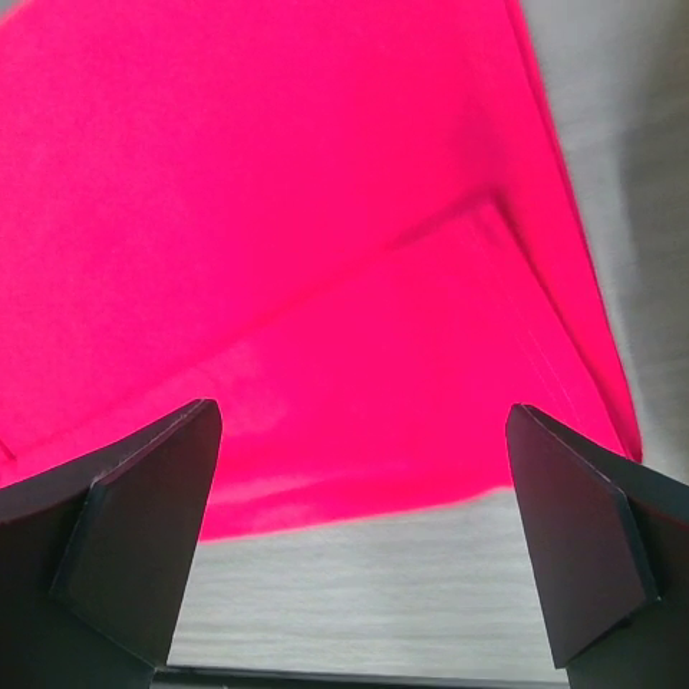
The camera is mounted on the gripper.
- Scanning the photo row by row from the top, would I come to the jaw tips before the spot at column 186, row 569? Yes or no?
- yes
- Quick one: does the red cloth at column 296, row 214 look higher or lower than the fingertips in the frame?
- higher
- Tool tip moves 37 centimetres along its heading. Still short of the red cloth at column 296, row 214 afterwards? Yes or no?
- no
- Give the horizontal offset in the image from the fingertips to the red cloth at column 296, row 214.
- 3.5 centimetres to the left
